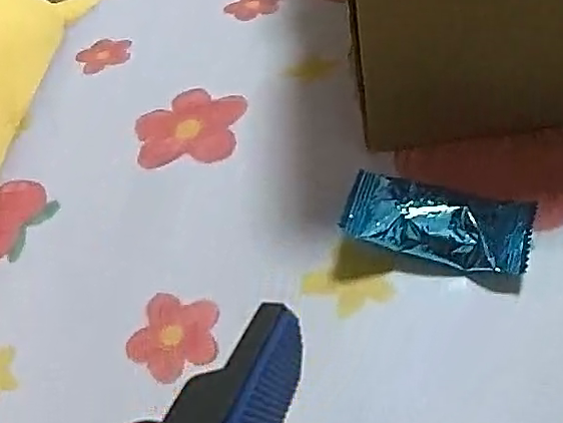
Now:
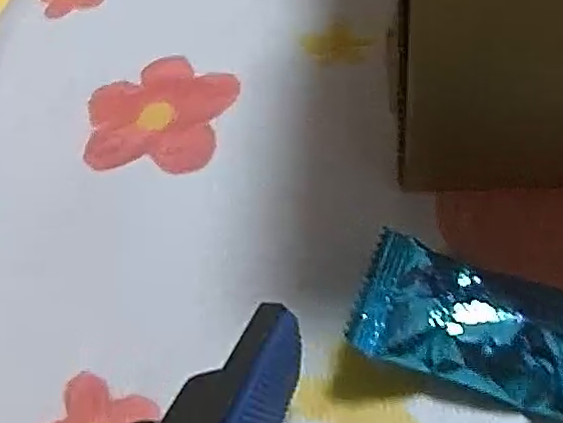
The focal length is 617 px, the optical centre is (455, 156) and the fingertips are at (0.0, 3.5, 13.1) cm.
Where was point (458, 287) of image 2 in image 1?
[413, 197]
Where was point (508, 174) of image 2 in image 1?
[441, 130]
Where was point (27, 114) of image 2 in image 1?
[86, 141]
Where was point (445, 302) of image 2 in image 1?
[405, 206]
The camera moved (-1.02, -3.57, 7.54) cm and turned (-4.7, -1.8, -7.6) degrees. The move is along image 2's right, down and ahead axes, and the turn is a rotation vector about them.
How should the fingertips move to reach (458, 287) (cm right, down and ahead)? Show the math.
In image 1: (413, 197)
Lens distortion: small
With the camera's turn undone = (413, 197) rotated by (4.7, 1.8, 7.6) degrees = (431, 142)
Parallax in y = 142 − 287 = -145 px
Pixels from centre = 142 − 156 = -14 px
Depth = (focal length × move down − pixels from centre × move ahead) ÷ parallax = (617 × (-3.57) − (-14) × 7.54) ÷ (-145) = (-2202.69 − (-105.56)) ÷ (-145) = -2097.13 ÷ (-145) = 14.5 cm
Right of the camera = (x − centre x) × depth ÷ focal length = (458 − 455) × 14.5 ÷ 617 = 0.1 cm
Down from the camera = (y − centre y) × depth ÷ focal length = (287 − 156) × 14.5 ÷ 617 = 3.1 cm
Offset = (right, down, depth) − fingertips = (0.1, 3.1, 14.5) − (0.0, 3.5, 13.1) = (0.1, -0.4, 1.4) cm
Is that point where the fingertips would close? maybe
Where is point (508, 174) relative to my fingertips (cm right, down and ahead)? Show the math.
In image 1: (441, 130)
Lens distortion: small
With the camera's turn undone = (441, 130) rotated by (4.7, 1.8, 7.6) degrees = (467, 79)
Parallax in y = 79 − 174 = -95 px
Pixels from centre = 79 − 156 = -77 px
Depth = (focal length × move down − pixels from centre × move ahead) ÷ parallax = (617 × (-3.57) − (-77) × 7.54) ÷ (-95) = (-2202.69 − (-580.58)) ÷ (-95) = -1622.11 ÷ (-95) = 17.1 cm
Right of the camera = (x − centre x) × depth ÷ focal length = (508 − 455) × 17.1 ÷ 617 = 1.5 cm
Down from the camera = (y − centre y) × depth ÷ focal length = (174 − 156) × 17.1 ÷ 617 = 0.5 cm
Offset = (right, down, depth) − fingertips = (1.5, 0.5, 17.1) − (0.0, 3.5, 13.1) = (1.5, -3.0, 4.0) cm
Is that point where the fingertips would close? no
